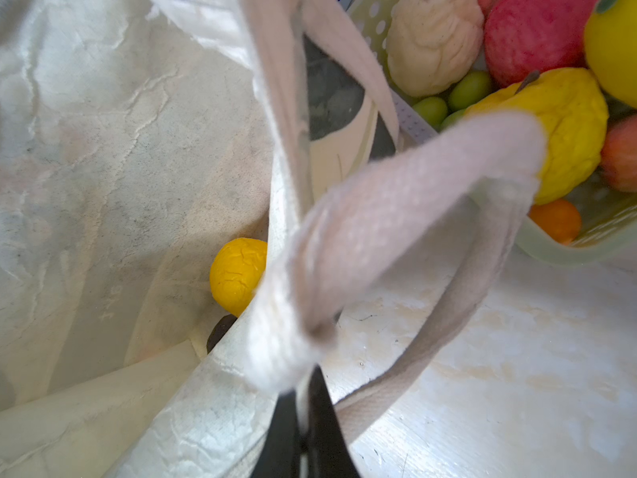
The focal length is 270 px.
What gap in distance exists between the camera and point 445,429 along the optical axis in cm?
20.3

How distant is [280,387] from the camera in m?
0.075

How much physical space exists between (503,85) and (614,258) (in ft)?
0.398

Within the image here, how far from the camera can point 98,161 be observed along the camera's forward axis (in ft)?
0.511

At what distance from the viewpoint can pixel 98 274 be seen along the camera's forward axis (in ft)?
0.623

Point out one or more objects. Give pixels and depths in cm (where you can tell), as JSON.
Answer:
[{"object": "pale green basket", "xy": [602, 240], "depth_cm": 15.5}, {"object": "strap", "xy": [408, 198]}]

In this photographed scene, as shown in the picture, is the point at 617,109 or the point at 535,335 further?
the point at 535,335

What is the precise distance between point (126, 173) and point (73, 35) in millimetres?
78

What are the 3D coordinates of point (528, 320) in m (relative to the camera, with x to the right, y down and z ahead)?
(0.140, 0.050, 0.189)

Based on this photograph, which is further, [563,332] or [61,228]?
[563,332]

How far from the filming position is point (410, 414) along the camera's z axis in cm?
21.4

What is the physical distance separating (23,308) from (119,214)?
76 millimetres

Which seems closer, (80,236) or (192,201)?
(80,236)

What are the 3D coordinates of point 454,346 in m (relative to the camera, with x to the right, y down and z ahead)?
(0.099, 0.073, 0.207)

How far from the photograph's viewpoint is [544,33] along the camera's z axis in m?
0.157

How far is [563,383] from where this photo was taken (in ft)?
0.585

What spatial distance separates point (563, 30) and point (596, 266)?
0.435 feet

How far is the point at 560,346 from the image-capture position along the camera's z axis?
0.181 metres
